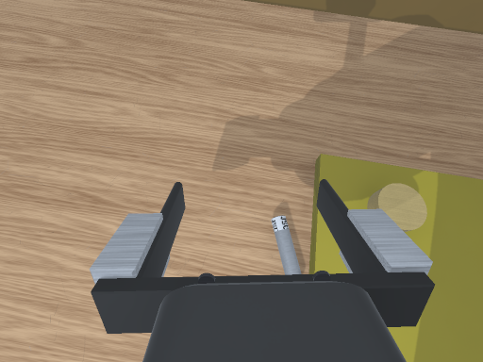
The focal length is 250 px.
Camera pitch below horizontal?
68 deg
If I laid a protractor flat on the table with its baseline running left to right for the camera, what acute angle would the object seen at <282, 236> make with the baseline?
78 deg
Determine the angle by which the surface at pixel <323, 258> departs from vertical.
90 deg
